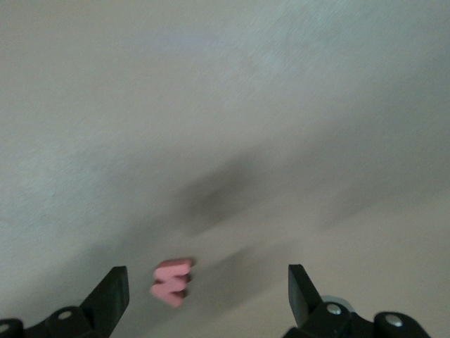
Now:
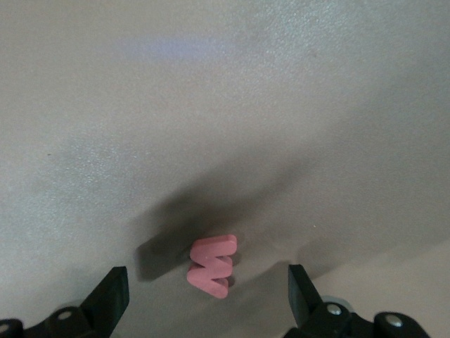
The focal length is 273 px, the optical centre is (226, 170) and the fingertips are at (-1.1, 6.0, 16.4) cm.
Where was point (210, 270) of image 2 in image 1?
[168, 285]
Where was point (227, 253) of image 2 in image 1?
[181, 273]
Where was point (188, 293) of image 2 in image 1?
[150, 303]
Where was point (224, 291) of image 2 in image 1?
[178, 301]
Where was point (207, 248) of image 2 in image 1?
[167, 270]
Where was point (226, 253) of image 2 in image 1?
[180, 274]
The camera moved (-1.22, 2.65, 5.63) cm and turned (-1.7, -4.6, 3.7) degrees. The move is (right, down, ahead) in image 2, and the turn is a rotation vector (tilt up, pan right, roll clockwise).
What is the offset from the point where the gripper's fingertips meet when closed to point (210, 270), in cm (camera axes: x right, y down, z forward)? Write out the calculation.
Match in image 1: (168, 285)
Lens distortion: small
With the camera's turn undone = (168, 285) rotated by (1.7, 4.6, -3.7) degrees = (198, 277)
Parallax in x = 198 − 210 = -12 px
Pixels from centre = 198 − 226 = -28 px
Depth = (focal length × move right − pixels from centre × move ahead) ÷ parallax = (273 × (-1.22) − (-28) × 5.63) ÷ (-12) = (-333.06 − (-157.64)) ÷ (-12) = -175.42 ÷ (-12) = 14.6 cm
Right of the camera = (x − centre x) × depth ÷ focal length = (210 − 226) × 14.6 ÷ 273 = -0.9 cm
Down from the camera = (y − centre y) × depth ÷ focal length = (270 − 170) × 14.6 ÷ 273 = 5.3 cm
Offset = (right, down, depth) − fingertips = (-0.9, 5.3, 14.6) − (-1.1, 6.0, 16.4) = (0.2, -0.7, -1.8) cm
Between the fingers? yes
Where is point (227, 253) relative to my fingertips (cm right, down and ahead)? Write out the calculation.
Match in image 1: (181, 273)
Lens distortion: small
With the camera's turn undone = (181, 273) rotated by (1.7, 4.6, -3.7) degrees = (210, 265)
Parallax in x = 210 − 227 = -17 px
Pixels from centre = 210 − 226 = -16 px
Depth = (focal length × move right − pixels from centre × move ahead) ÷ parallax = (273 × (-1.22) − (-16) × 5.63) ÷ (-17) = (-333.06 − (-90.08)) ÷ (-17) = -242.98 ÷ (-17) = 14.3 cm
Right of the camera = (x − centre x) × depth ÷ focal length = (227 − 226) × 14.3 ÷ 273 = 0.1 cm
Down from the camera = (y − centre y) × depth ÷ focal length = (253 − 170) × 14.3 ÷ 273 = 4.3 cm
Offset = (right, down, depth) − fingertips = (0.1, 4.3, 14.3) − (-1.1, 6.0, 16.4) = (1.2, -1.7, -2.1) cm
Between the fingers? no
